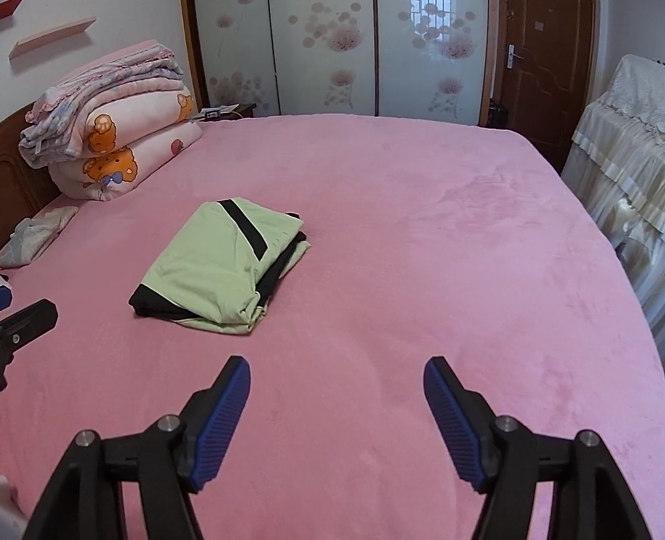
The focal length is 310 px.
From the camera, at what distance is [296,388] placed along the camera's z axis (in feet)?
1.30

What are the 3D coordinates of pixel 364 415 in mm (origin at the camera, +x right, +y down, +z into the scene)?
(40, 184, 362)

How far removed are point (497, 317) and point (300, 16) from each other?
2079 millimetres

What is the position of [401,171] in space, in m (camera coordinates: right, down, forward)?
(0.199, -0.286, 0.859)

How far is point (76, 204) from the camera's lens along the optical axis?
93.3 centimetres

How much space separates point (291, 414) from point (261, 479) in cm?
9.6

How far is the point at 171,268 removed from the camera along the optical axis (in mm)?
540

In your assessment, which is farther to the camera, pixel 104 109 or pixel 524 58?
pixel 524 58

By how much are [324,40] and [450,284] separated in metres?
1.88

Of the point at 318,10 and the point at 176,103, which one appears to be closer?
the point at 176,103

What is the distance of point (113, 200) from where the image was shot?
0.90 m

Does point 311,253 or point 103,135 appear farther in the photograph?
point 103,135

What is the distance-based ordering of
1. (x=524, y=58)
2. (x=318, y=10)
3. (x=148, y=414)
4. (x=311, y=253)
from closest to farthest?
(x=148, y=414) → (x=311, y=253) → (x=318, y=10) → (x=524, y=58)

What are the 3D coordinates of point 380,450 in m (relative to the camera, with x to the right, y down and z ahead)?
(0.057, 0.217, 0.325)

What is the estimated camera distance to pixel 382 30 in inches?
58.53

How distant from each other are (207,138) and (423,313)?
128.7 centimetres

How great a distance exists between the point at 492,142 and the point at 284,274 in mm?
1018

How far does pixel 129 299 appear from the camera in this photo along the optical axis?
0.49 meters

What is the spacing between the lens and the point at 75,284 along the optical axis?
578 mm

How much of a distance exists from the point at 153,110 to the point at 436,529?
4.678 feet

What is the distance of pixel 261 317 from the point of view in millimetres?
489

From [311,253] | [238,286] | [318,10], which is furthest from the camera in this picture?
[318,10]

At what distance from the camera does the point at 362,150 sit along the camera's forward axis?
1.00 m
